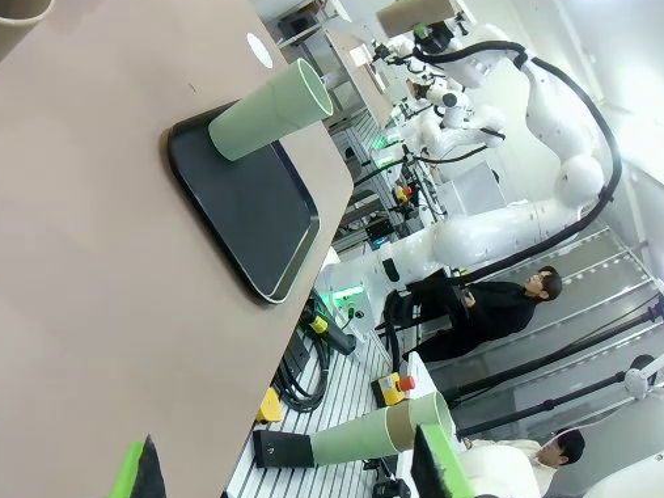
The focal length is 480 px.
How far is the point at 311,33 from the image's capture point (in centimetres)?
406.2

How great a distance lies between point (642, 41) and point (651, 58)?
0.143 meters

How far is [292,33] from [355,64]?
2.344 meters

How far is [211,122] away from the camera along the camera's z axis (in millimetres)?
634

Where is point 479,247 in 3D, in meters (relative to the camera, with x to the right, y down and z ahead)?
(0.329, -0.007, 1.019)

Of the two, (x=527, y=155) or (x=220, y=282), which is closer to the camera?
(x=220, y=282)

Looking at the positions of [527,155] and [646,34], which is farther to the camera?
[527,155]

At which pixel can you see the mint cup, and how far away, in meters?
(270,109), 0.579 meters

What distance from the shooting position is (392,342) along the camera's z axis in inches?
54.26

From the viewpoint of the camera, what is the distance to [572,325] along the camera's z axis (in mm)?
3870

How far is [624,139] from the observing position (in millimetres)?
3720

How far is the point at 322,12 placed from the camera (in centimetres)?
411.5

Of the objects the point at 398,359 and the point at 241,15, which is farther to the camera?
the point at 398,359

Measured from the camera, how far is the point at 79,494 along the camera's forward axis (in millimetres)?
257

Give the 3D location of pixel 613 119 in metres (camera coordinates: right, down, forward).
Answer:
(2.634, -1.226, 3.776)

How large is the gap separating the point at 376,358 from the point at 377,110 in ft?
5.383

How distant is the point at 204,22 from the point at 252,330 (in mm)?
586

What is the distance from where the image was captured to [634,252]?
4.057 metres
